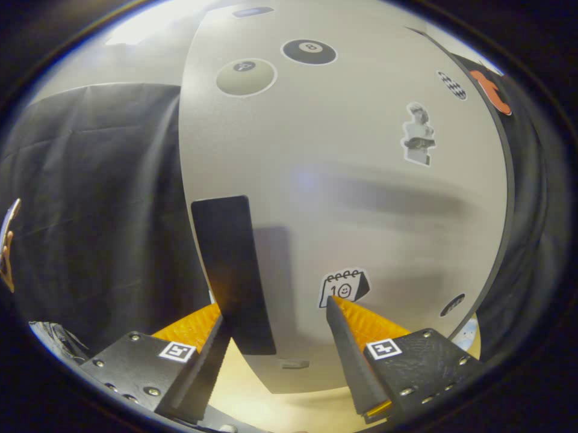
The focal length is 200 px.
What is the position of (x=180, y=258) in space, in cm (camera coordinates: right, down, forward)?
(-52.9, 23.0, 84.3)

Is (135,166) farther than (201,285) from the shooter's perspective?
No

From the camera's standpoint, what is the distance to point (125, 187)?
56.7 centimetres

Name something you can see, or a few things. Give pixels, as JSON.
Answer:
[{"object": "cabinet door", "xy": [340, 198]}, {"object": "small stickers", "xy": [451, 84]}, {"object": "flat black handle", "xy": [232, 270]}]

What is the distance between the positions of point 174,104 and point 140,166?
0.44 m

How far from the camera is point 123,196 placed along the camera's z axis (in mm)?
558

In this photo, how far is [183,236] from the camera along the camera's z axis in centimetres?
87.0

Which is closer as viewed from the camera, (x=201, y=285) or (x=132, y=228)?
(x=132, y=228)

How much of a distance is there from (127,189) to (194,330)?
0.79 metres

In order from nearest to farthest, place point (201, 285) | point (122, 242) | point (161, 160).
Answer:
point (122, 242) → point (161, 160) → point (201, 285)

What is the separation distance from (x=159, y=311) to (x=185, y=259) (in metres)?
0.34

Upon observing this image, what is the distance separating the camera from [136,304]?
55.3 centimetres

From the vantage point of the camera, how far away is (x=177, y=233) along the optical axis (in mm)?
839

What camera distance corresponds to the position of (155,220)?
71.4cm

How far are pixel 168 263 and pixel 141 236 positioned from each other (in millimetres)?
210

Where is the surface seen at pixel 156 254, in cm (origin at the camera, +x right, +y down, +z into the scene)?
(-57.6, 18.2, 70.7)

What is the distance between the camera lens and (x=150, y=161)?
0.68 meters

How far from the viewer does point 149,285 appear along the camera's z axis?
64.2 cm
